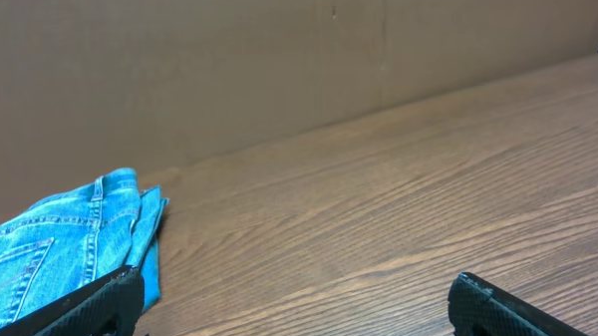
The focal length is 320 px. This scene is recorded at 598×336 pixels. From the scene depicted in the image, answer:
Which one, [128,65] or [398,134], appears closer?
[128,65]

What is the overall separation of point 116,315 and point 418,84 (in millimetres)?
702

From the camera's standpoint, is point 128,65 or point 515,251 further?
point 128,65

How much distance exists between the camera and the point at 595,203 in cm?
34.3

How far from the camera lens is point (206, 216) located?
441mm

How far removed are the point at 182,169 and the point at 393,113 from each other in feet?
1.386

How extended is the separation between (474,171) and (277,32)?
14.58 inches

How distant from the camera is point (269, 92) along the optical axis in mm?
584

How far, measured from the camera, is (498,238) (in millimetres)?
323

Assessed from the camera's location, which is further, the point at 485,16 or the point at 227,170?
the point at 485,16

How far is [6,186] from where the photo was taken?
1.744ft

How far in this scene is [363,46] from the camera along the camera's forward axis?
597mm

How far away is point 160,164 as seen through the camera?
59.1cm

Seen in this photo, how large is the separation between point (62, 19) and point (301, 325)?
498 millimetres

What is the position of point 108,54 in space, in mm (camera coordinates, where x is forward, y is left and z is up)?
(478, 283, 169)

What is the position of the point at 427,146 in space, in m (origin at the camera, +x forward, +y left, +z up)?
(0.515, -0.204, 0.035)

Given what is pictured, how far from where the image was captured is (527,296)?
0.867 feet
